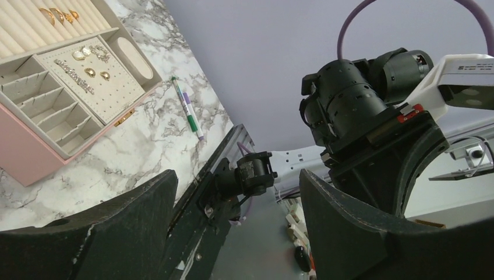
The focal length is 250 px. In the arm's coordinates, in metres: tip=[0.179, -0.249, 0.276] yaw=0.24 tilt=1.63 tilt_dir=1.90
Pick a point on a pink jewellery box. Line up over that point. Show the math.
Pink jewellery box: at (79, 75)
Spot straight below the gripper: (14, 267)
Offset right in the picture: about -0.077 m, ignoring height (the point only appears right of the landing spot because of the viewpoint)
Offset up in the picture: about 0.176 m
Picture right, in the arm's axes = (cos(yaw), sin(yaw)) = (cos(0.24), sin(0.24)) = (0.971, 0.238)
Picture up, in the arm's axes = (-sin(yaw), cos(yaw)) = (-0.238, 0.971)
Move = offset right * picture right + offset up * picture up = -0.077 * (0.971, 0.238) + 0.176 * (-0.238, 0.971) = (-0.117, 0.153) m
New position = tip + move = (0.179, -0.249) + (-0.117, 0.153) = (0.062, -0.096) m
Distance to move = sqrt((-0.117)^2 + 0.153^2) = 0.193 m
Already lined up (within 0.02 m)? 0.193 >= 0.02, so no
